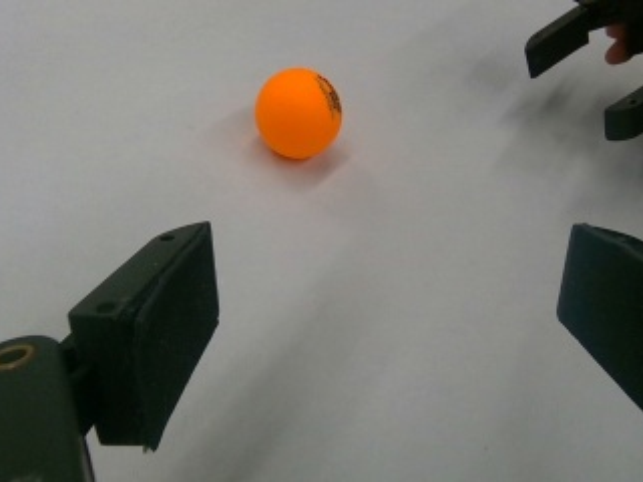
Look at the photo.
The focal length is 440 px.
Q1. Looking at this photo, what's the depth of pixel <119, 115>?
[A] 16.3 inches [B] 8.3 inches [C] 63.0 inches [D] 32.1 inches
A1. [B]

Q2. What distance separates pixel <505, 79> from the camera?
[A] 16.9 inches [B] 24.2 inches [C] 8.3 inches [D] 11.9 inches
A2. [D]

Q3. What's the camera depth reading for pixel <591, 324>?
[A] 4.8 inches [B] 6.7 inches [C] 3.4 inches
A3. [C]

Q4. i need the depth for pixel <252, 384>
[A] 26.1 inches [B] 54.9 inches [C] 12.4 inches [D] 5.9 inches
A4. [D]

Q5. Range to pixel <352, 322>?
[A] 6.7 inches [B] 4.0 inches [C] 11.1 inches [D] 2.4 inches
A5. [A]

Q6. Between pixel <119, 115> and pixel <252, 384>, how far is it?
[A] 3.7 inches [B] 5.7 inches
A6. [B]

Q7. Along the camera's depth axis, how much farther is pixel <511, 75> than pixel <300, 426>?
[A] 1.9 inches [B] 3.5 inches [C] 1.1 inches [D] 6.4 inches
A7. [D]

